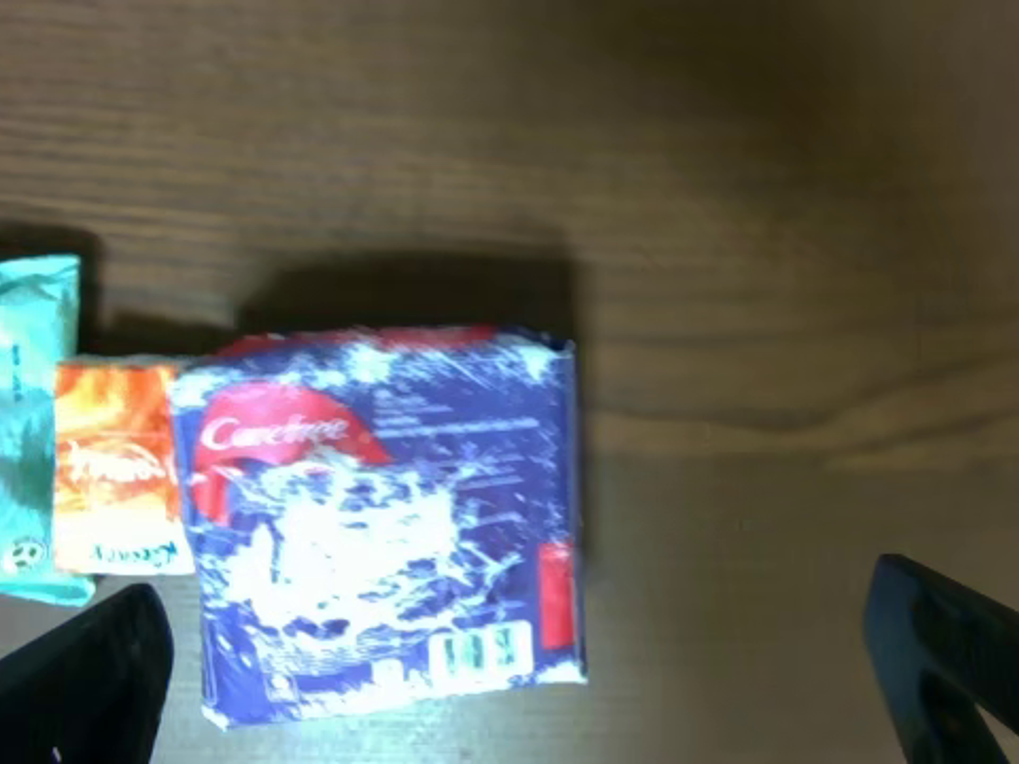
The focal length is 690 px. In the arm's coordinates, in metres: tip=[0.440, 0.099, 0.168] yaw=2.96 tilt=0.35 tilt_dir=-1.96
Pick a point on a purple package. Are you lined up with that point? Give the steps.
Purple package: pixel (374, 455)
Where the gripper would land: (470, 463)
Gap right in the image ~ -0.028 m
Gap up in the image ~ 0.004 m
Image right, in the arm's axes = (cos(yaw), sin(yaw)) = (cos(2.96), sin(2.96)) = (-0.984, 0.181)
Image up, in the arm's axes = (-sin(yaw), cos(yaw)) = (-0.181, -0.984)
Move = gap right * image right + gap up * image up = -0.028 * (-0.984, 0.181) + 0.004 * (-0.181, -0.984) = (0.027, -0.009) m
Goal = tip + move = (0.440, 0.099) + (0.027, -0.009) = (0.467, 0.090) m
Length of the move = sqrt(0.027**2 + (-0.009)**2) = 0.028 m
Lined up (within 0.02 m)? 0.028 >= 0.02, so no
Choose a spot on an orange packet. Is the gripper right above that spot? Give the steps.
Orange packet: pixel (115, 484)
Where the gripper would land: (470, 463)
Gap right in the image ~ -0.116 m
Gap up in the image ~ -0.012 m
Image right, in the arm's axes = (cos(yaw), sin(yaw)) = (cos(2.96), sin(2.96)) = (-0.984, 0.181)
Image up, in the arm's axes = (-sin(yaw), cos(yaw)) = (-0.181, -0.984)
Move = gap right * image right + gap up * image up = -0.116 * (-0.984, 0.181) + (-0.012) * (-0.181, -0.984) = (0.116, -0.009) m
Goal = tip + move = (0.440, 0.099) + (0.116, -0.009) = (0.556, 0.090) m
Length of the move = sqrt(0.116**2 + (-0.009)**2) = 0.116 m
Lined up (within 0.02 m)? 0.116 >= 0.02, so no
